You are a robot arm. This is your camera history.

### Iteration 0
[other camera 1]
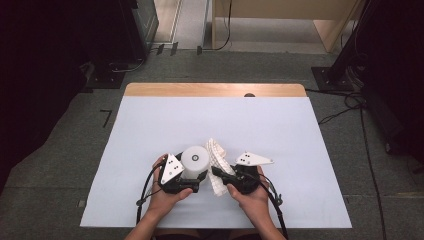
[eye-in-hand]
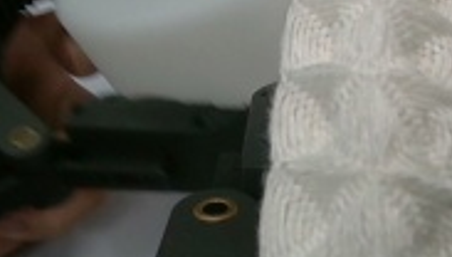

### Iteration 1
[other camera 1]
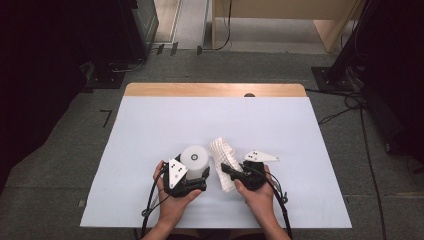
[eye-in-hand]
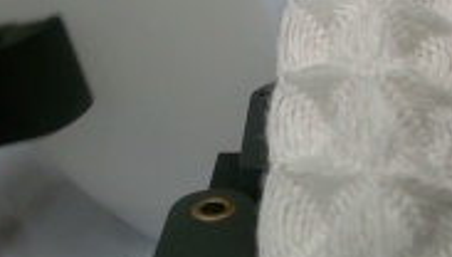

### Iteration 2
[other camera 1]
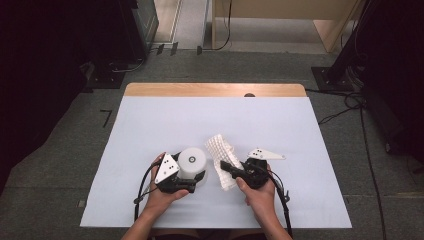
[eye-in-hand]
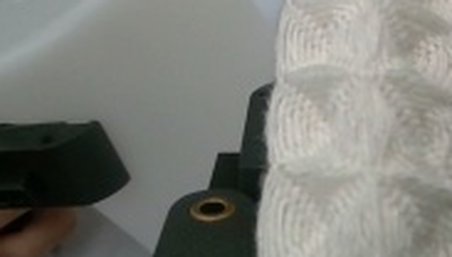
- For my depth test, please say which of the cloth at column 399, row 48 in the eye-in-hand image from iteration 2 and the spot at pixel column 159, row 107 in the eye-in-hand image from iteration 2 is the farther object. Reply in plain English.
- It's the spot at pixel column 159, row 107 in the eye-in-hand image from iteration 2.
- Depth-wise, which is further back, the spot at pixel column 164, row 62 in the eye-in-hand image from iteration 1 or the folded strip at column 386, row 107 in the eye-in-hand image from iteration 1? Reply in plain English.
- I'd go with the spot at pixel column 164, row 62 in the eye-in-hand image from iteration 1.
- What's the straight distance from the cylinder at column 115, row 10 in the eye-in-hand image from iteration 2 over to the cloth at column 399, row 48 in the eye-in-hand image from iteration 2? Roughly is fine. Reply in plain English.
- Straight line: 9 cm.
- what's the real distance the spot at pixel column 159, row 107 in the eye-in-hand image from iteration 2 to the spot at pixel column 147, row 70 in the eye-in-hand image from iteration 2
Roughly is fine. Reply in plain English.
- They're about 1 cm apart.
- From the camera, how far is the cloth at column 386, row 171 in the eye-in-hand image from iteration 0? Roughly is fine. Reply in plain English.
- The camera is 6 cm from the cloth at column 386, row 171 in the eye-in-hand image from iteration 0.
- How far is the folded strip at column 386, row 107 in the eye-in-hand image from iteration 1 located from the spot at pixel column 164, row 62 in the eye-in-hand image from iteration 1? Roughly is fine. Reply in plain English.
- It comes to 9 cm.
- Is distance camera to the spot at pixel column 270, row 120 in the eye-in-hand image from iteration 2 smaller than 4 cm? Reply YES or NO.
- NO
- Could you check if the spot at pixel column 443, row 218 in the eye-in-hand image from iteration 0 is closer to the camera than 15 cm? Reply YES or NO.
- YES
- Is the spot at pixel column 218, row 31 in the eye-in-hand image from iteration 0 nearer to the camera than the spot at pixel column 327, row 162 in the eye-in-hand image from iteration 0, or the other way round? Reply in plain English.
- The spot at pixel column 327, row 162 in the eye-in-hand image from iteration 0, it seems.
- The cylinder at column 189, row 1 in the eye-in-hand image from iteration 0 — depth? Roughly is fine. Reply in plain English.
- The depth is 12 cm.
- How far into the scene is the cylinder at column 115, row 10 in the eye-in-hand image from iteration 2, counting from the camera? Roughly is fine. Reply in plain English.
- 14 cm or so.
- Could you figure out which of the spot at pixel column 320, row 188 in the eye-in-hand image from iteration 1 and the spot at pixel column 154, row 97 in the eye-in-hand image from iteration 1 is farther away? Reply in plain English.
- The spot at pixel column 154, row 97 in the eye-in-hand image from iteration 1 is deeper.
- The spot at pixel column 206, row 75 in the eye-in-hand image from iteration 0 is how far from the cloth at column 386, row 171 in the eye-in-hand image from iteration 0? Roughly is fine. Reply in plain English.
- They're about 7 cm apart.
